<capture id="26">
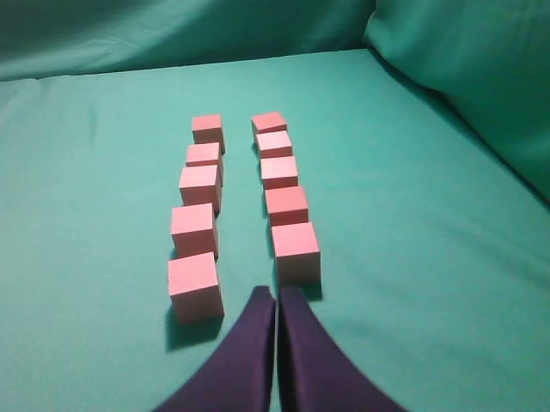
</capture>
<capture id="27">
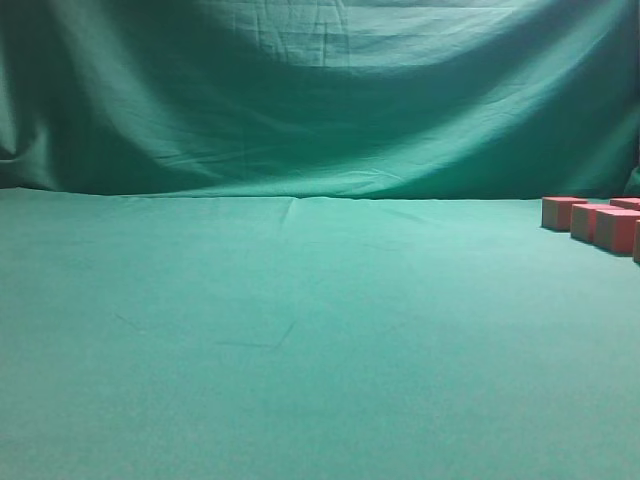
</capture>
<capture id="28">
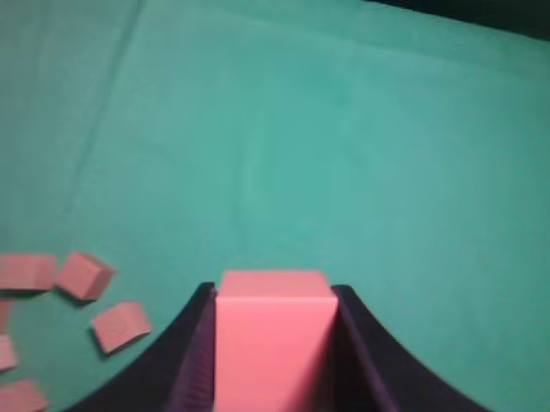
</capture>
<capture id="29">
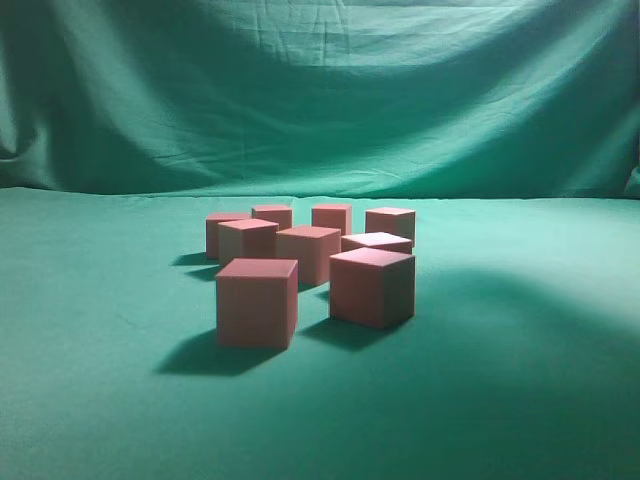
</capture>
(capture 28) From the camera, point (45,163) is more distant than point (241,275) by 29 cm.
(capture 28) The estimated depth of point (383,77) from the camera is 40 cm.
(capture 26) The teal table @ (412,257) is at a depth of 30 cm.
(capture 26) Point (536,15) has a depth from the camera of 31 cm.
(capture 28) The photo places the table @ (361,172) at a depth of 38 cm.
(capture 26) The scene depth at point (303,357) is 8 cm.
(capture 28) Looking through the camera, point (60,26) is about 45 cm away.
